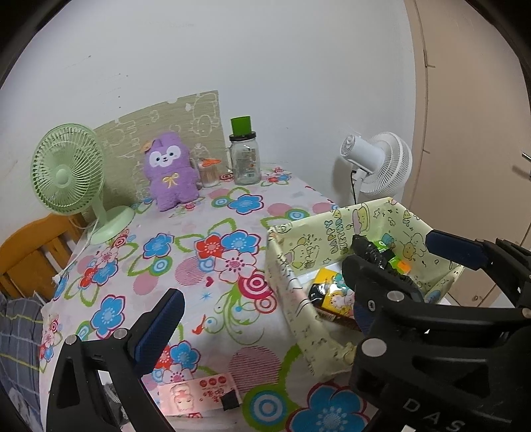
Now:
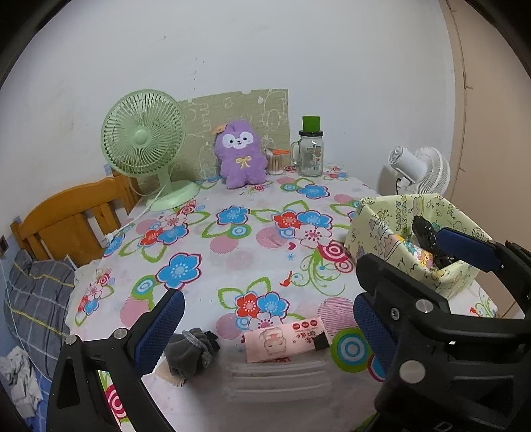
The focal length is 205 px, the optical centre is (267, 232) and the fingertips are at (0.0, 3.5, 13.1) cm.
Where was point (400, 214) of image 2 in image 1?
[333, 234]
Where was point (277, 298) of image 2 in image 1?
[189, 348]
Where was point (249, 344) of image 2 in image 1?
[162, 398]
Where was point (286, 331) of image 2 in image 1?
[193, 388]
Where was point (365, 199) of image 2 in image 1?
[276, 228]
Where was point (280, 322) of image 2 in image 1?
[191, 376]
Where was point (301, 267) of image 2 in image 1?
[216, 309]
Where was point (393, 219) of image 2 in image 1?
[325, 242]
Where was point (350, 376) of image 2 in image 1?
out of view
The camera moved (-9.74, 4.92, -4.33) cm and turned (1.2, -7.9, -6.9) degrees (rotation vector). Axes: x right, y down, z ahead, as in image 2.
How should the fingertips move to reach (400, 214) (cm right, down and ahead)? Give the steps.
Match in image 1: (333, 234)
Lens distortion: too large to triangulate
Depth ≈ 27.9 cm
Right of the camera ≈ 21.3 cm
Down from the camera ≈ -2.9 cm
From the fingertips = (right, down, depth) - fingertips = (21.3, -2.9, 27.9) - (0.0, 3.5, 13.1) = (21.3, -6.4, 14.8) cm
Between the fingers? no
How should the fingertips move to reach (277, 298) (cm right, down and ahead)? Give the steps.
Match in image 1: (189, 348)
Lens distortion: too large to triangulate
Depth ≈ 26.3 cm
Right of the camera ≈ 1.3 cm
Down from the camera ≈ 8.8 cm
From the fingertips = (right, down, depth) - fingertips = (1.3, 8.8, 26.3) - (0.0, 3.5, 13.1) = (1.3, 5.3, 13.2) cm
Between the fingers? no
